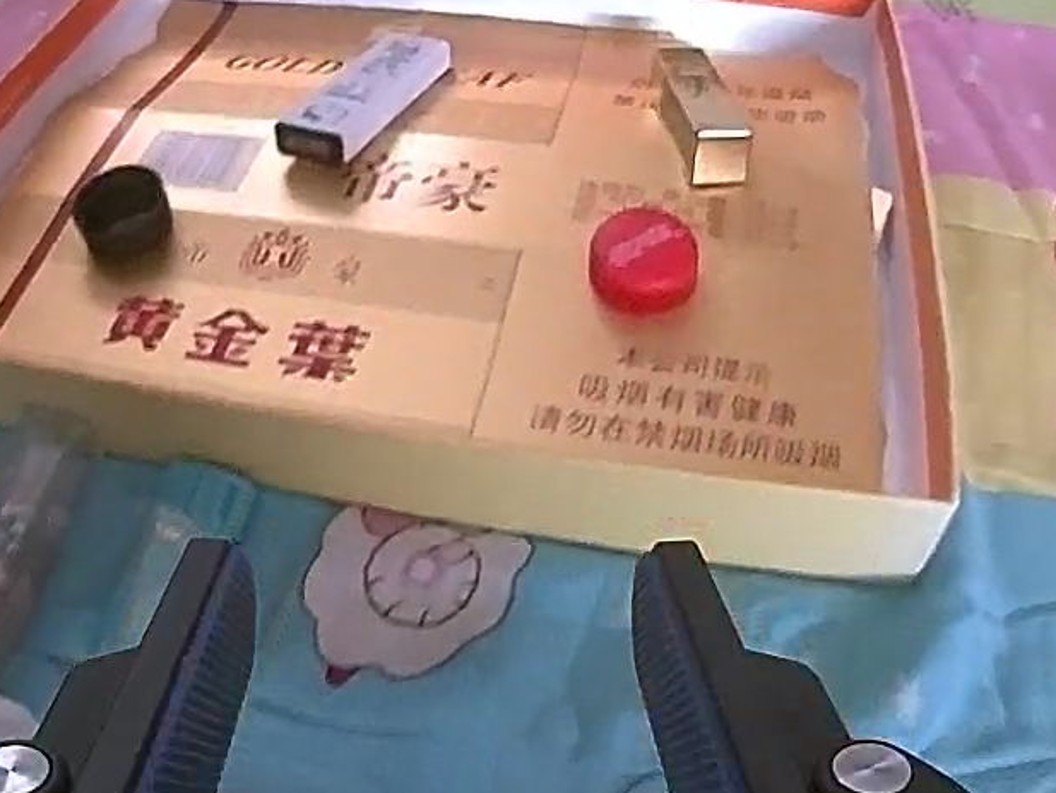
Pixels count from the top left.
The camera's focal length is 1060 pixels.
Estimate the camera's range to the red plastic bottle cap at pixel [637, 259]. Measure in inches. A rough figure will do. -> I'd estimate 11 inches.
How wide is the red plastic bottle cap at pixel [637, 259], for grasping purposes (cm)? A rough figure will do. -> Approximately 3 centimetres.
